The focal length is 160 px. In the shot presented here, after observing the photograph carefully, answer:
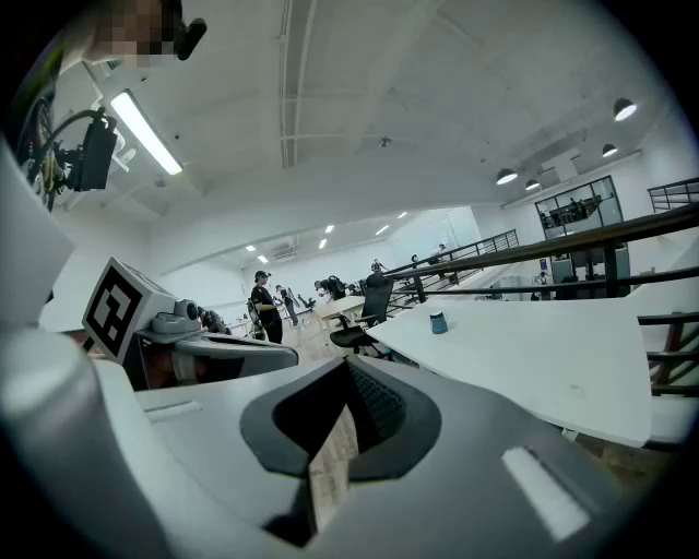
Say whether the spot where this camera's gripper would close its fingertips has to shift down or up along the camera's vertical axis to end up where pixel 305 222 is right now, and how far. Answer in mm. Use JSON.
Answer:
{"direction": "up", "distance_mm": 1006}

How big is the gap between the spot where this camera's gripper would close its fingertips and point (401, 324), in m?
0.927

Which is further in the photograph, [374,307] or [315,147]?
[315,147]

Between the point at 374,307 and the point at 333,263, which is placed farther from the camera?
the point at 333,263

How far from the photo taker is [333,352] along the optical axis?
2.689 meters

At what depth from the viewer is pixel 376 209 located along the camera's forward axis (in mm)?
3091

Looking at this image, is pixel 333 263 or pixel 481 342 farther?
pixel 333 263

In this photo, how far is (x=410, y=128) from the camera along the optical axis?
7.338 feet

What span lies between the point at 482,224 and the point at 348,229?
179.92 inches

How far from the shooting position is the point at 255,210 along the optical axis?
2.455 m

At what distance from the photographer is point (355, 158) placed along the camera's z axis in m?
2.860

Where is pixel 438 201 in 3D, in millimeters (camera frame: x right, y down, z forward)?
(2189, -1858, 3540)

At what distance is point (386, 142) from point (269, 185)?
2.082 metres

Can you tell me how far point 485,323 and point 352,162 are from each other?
3.389m

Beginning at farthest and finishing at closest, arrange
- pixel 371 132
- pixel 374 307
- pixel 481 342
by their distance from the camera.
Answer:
pixel 371 132
pixel 374 307
pixel 481 342

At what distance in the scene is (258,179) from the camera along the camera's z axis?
7.922 feet

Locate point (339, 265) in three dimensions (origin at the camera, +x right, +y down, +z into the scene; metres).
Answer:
(-0.331, -0.390, 5.552)

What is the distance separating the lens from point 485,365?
37.7 cm

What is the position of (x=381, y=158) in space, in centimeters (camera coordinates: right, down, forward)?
(68.9, -249.1, 299.8)

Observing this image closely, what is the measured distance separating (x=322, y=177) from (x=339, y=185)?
0.332 m

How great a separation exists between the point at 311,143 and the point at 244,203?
1553 mm

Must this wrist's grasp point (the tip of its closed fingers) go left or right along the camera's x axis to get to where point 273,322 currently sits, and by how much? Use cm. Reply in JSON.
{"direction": "left", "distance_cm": 133.7}

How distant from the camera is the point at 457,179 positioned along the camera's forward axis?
3.638 meters

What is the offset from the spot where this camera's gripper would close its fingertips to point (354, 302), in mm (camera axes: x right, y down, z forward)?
(85, 311, 2209)

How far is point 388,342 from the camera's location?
782 millimetres

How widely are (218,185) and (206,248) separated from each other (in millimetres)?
1133

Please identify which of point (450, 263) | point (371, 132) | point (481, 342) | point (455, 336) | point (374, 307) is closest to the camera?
point (481, 342)
